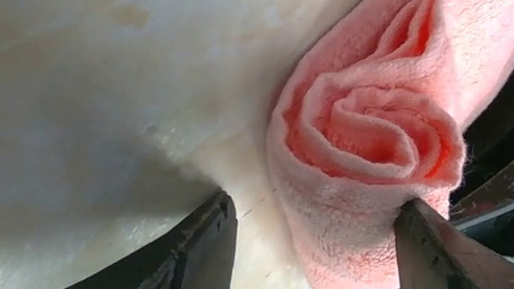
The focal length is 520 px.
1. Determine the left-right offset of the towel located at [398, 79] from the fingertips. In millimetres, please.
Right by 23 mm.
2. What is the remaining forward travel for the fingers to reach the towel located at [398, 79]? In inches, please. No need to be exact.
1 in.
